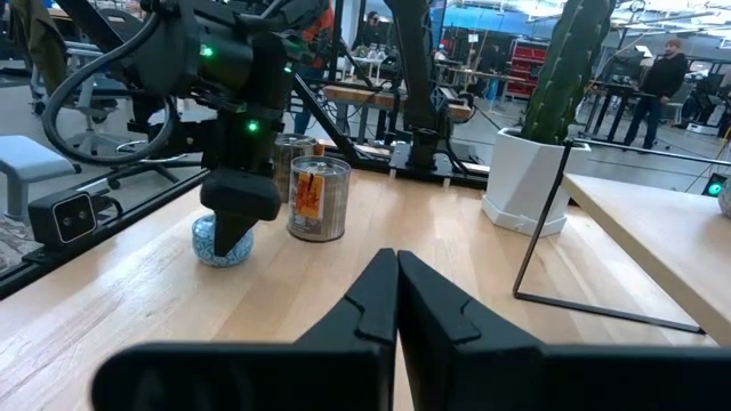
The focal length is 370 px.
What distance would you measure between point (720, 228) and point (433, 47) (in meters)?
0.46

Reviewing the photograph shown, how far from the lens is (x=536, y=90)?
545 millimetres

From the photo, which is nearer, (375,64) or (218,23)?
(218,23)

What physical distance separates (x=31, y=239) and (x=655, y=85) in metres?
4.95

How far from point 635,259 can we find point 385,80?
2.17 metres

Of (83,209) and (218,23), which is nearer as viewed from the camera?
(218,23)

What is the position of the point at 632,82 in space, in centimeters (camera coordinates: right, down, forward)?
(281.7, -128.0, 385.0)

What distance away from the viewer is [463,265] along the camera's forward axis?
46.1cm

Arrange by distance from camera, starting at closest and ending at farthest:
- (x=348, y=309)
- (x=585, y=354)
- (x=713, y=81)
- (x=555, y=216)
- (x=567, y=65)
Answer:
(x=585, y=354) < (x=348, y=309) < (x=567, y=65) < (x=555, y=216) < (x=713, y=81)

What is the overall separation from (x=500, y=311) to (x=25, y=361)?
403mm

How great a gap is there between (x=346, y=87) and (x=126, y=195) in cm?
169.0

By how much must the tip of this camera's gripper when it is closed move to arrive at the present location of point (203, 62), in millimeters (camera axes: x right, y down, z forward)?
(-128, -123, 161)

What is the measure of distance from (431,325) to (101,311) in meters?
0.35

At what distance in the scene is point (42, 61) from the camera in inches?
98.32

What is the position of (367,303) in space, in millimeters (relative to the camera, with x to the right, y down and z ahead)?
(1, 19, 72)

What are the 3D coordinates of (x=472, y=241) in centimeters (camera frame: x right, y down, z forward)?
(15.3, 5.2, 52.4)

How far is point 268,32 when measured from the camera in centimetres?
30.8

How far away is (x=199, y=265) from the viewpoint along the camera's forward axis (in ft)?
1.29

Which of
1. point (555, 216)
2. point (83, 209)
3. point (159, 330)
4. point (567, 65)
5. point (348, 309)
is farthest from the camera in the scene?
point (555, 216)

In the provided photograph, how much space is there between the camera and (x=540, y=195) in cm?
54.1

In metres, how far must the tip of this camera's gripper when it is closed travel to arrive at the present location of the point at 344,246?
0.36

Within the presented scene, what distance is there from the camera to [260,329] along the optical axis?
12.51 inches

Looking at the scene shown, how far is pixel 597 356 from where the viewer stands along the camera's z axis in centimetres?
3.4

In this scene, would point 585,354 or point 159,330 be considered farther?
point 159,330

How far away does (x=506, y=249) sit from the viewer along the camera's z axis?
1.690ft

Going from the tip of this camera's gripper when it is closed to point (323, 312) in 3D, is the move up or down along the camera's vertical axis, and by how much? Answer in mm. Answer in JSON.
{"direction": "down", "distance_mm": 84}

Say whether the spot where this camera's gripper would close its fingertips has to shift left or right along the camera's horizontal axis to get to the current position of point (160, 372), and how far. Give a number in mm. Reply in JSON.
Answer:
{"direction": "left", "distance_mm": 29}
